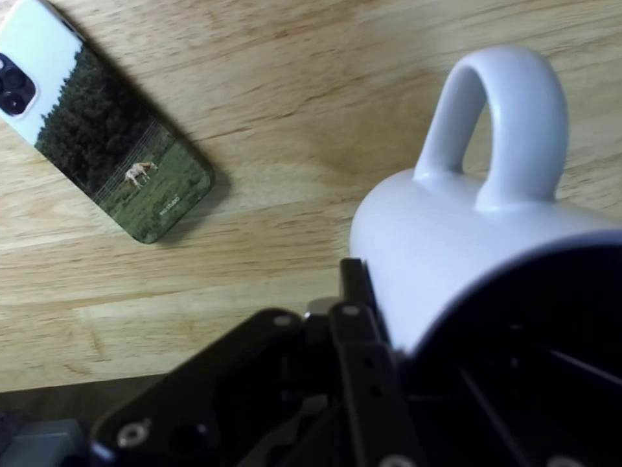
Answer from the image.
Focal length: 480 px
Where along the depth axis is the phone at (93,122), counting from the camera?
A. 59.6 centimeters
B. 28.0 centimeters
B
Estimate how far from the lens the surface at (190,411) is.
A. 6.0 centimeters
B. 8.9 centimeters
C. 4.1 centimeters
B
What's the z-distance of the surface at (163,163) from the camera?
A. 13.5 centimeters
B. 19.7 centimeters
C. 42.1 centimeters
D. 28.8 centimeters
D
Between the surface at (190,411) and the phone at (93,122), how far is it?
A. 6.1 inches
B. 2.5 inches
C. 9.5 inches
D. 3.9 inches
C
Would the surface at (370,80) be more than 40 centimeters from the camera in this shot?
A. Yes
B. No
B
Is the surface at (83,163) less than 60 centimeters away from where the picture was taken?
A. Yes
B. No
A
